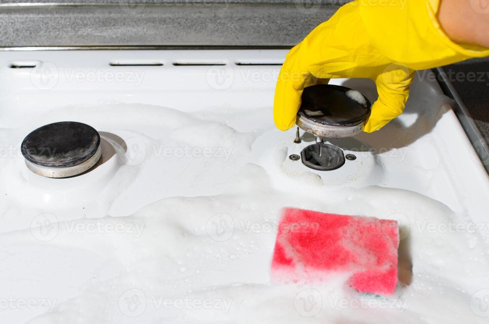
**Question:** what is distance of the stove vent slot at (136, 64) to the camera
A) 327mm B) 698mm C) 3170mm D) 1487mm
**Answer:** B

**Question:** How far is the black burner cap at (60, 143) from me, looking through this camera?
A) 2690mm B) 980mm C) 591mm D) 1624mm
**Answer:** C

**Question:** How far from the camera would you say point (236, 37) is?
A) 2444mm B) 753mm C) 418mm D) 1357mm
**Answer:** B

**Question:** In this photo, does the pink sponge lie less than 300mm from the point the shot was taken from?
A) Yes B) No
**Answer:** B

